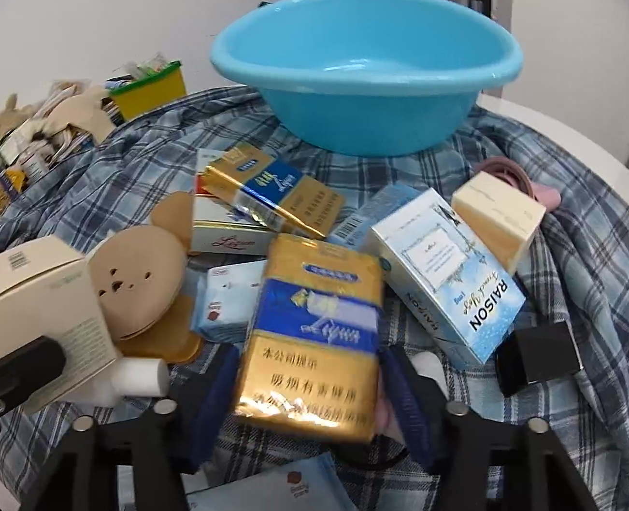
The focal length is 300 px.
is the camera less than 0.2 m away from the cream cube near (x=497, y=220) Yes.
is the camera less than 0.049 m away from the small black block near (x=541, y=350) No.
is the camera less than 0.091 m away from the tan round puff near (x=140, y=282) No.
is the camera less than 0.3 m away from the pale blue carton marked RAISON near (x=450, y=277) Yes.
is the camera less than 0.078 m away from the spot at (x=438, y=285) No.
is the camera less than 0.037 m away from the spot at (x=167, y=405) No.
